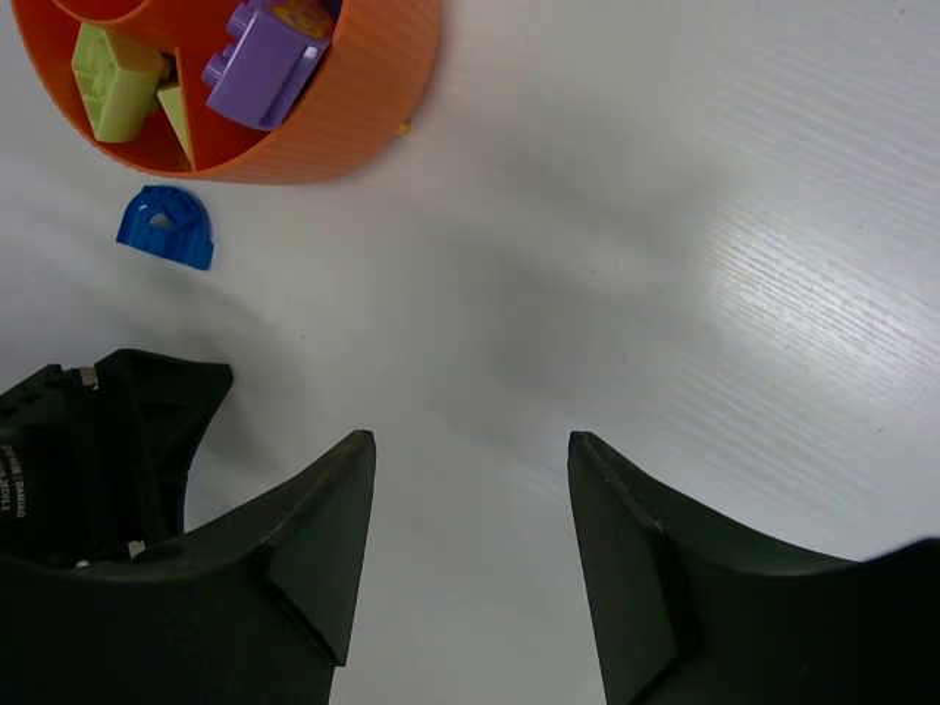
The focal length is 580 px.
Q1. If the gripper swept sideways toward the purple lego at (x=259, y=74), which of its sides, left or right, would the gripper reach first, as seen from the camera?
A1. right

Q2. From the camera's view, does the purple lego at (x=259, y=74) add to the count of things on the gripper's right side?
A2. no

